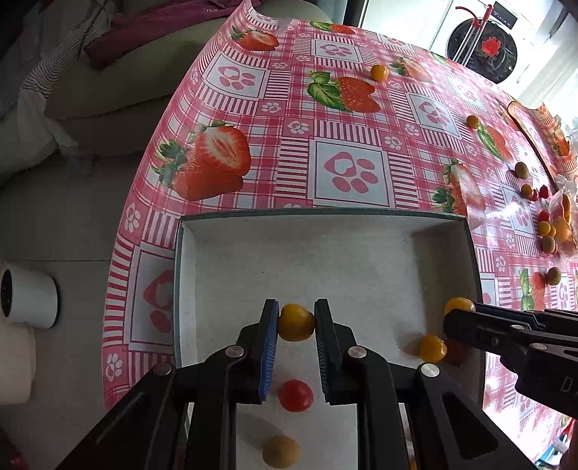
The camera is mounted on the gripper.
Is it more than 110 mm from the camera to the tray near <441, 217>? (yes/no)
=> Yes.
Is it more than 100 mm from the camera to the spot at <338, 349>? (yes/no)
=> No.
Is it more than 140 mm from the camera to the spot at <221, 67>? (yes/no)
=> Yes.
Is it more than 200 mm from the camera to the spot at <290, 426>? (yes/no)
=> No.
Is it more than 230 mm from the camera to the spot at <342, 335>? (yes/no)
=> No.
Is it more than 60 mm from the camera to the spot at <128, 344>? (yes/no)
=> Yes.
